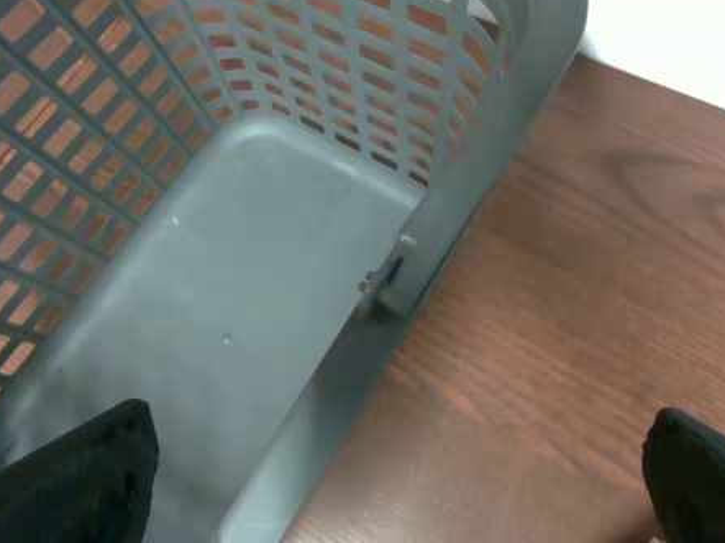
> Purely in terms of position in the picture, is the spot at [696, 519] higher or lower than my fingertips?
lower
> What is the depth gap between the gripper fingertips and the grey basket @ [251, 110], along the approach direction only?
around 393 millimetres
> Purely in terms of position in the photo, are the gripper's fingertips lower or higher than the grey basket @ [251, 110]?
lower
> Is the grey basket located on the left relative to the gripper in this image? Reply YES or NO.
YES
